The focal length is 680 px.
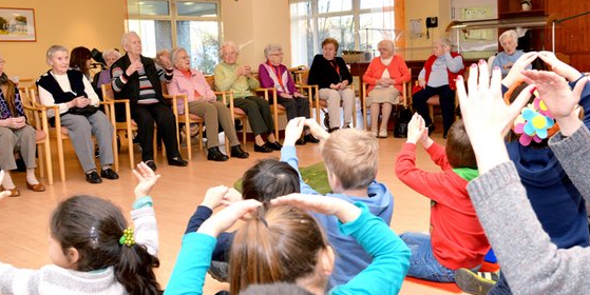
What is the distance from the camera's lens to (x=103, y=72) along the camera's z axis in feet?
23.4

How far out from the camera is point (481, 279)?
268 cm

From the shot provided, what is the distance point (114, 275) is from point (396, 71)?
6.96 metres

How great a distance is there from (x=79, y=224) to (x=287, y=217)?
2.59 feet

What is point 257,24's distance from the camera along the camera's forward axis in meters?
7.92

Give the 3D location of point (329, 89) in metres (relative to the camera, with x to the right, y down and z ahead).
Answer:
(0.43, -0.71, 8.28)

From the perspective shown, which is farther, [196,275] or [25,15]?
[25,15]

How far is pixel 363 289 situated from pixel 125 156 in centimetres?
615

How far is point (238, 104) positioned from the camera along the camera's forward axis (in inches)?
287

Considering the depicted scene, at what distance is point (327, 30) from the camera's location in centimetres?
1591

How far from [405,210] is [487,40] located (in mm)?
6707

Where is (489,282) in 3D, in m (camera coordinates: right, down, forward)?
(0.78, 0.54, 2.67)

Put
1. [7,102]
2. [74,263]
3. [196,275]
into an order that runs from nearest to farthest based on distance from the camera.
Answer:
1. [196,275]
2. [74,263]
3. [7,102]

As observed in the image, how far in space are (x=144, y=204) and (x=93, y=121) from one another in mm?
4047

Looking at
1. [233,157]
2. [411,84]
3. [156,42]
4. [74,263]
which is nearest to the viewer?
[74,263]

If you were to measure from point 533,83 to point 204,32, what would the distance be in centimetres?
1487

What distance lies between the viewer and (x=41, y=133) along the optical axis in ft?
18.7

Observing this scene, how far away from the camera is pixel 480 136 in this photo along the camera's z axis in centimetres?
106

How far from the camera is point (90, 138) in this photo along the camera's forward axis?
5870 mm

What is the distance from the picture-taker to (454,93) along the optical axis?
821cm

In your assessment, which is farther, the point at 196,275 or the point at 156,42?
the point at 156,42

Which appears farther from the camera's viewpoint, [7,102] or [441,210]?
[7,102]

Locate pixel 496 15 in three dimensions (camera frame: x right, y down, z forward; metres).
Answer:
(3.16, -2.08, 10.54)
